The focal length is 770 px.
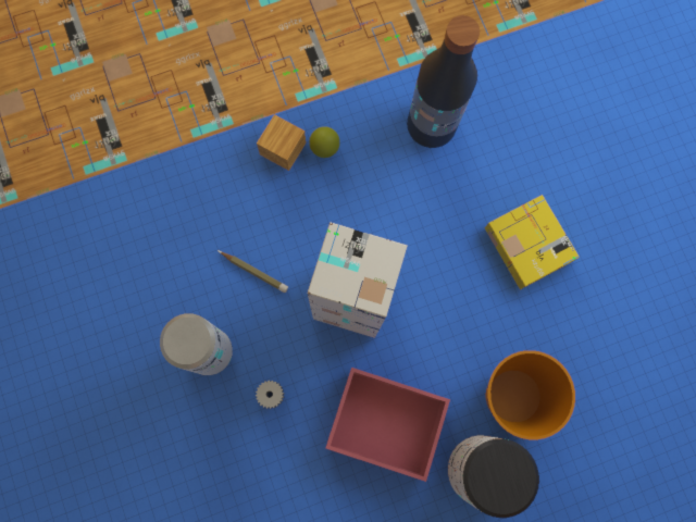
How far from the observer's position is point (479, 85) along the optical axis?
0.936 m

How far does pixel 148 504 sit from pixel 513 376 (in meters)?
0.423

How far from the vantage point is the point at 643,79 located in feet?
3.087

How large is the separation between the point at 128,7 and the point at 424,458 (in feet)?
4.904

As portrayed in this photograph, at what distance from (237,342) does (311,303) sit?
0.519 feet

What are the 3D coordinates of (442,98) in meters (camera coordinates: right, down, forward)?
(0.095, -0.164, 0.781)

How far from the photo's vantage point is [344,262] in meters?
0.692

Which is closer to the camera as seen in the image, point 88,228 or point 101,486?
point 101,486

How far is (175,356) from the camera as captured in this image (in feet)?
2.410

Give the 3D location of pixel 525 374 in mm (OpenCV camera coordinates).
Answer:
(199, 127, 866)

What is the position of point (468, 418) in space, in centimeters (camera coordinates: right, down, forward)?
(13.4, 17.5, 86.0)

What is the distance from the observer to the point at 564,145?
0.923 m

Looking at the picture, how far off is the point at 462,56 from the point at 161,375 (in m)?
0.470

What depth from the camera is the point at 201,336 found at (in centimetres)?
73.8

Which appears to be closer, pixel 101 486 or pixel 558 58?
pixel 101 486

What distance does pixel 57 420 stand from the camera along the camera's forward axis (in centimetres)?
85.2

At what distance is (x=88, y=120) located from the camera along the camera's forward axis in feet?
6.079

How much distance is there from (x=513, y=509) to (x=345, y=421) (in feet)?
0.683

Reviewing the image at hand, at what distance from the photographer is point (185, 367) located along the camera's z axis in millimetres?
735

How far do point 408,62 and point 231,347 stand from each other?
48.17 inches
